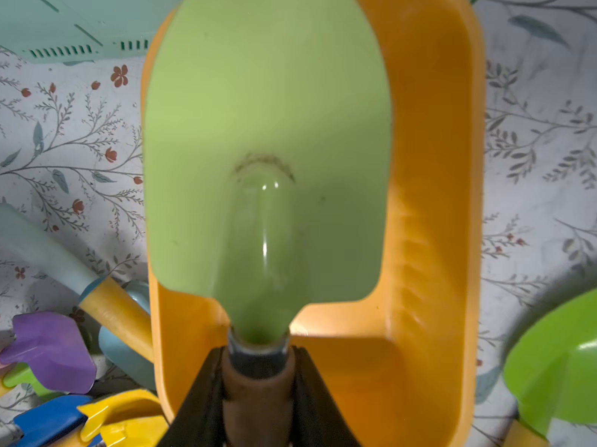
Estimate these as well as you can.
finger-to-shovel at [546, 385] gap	21.5 cm
